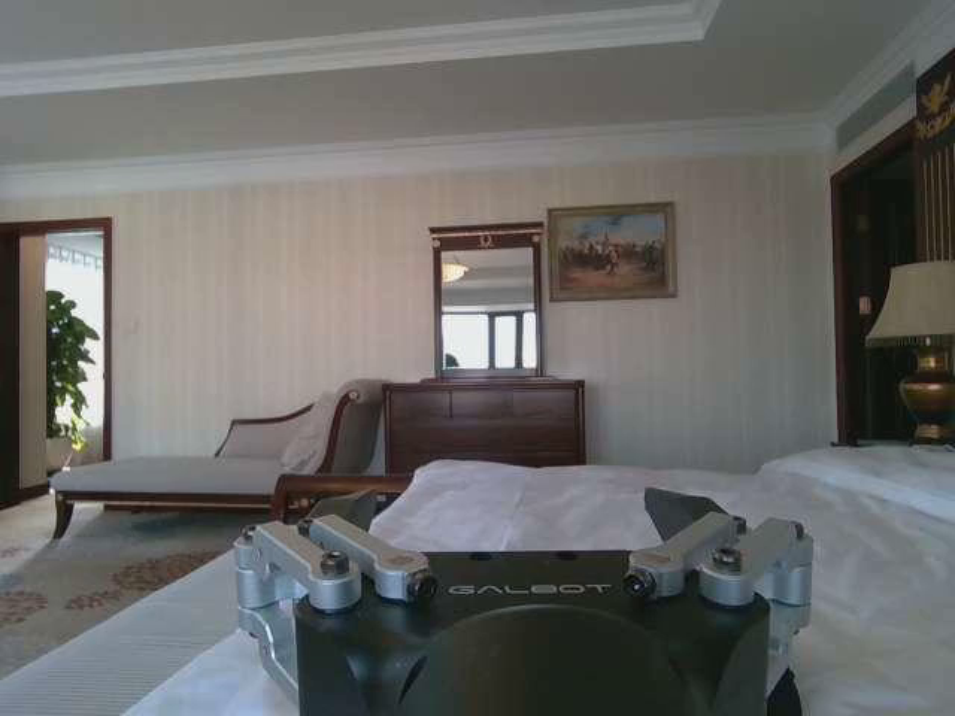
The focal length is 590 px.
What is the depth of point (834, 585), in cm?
76.0
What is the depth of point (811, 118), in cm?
357.8
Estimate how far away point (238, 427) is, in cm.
389.5
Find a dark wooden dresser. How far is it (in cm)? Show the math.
Pixel: (525, 421)
Edge pixels: (385, 427), (584, 419)
Size in pixels = sqrt((584 - 385)**2 + (427 - 419)**2) = 199 px
Actual size ~ 112.9 cm
Distance from the camera = focal length * actual size / size in pixels = 590 * 112.9 / 199 = 334.7 cm
